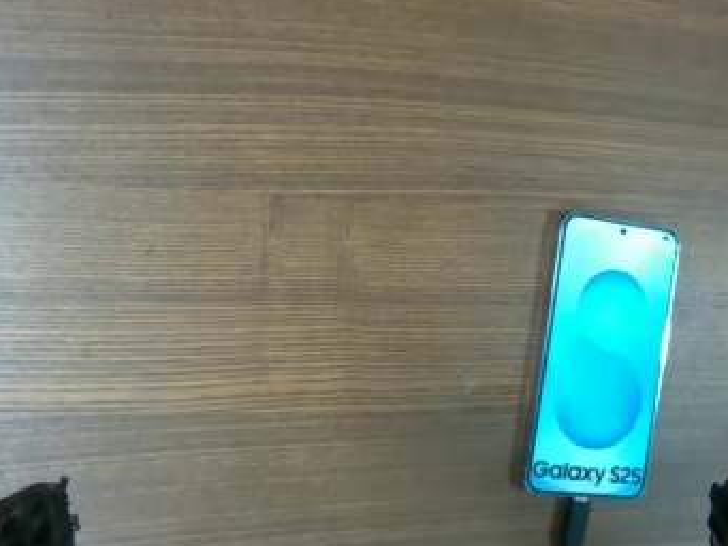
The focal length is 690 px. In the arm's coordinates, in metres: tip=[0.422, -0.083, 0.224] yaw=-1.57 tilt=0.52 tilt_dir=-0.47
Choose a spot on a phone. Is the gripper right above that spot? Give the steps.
Phone: pixel (607, 338)
Spot straight below the gripper: (274, 341)
Error right in the image ≈ 0.172 m
Error up in the image ≈ 0.000 m
Image right, in the arm's axes = (cos(yaw), sin(yaw)) = (cos(-1.57), sin(-1.57)) = (0.001, -1.000)
Image up, in the arm's axes = (-sin(yaw), cos(yaw)) = (1.000, 0.001)
Move = error right × image right + error up × image up = 0.172 × (0.001, -1.000) + 0.000 × (1.000, 0.001) = (0.000, -0.172) m
Target = tip + move = (0.422, -0.083) + (0.000, -0.172) = (0.422, -0.255) m
Length of the move = √(0.000² + (-0.172)²) = 0.172 m
Lined up (within 0.02 m)? 0.172 ≥ 0.02, so no
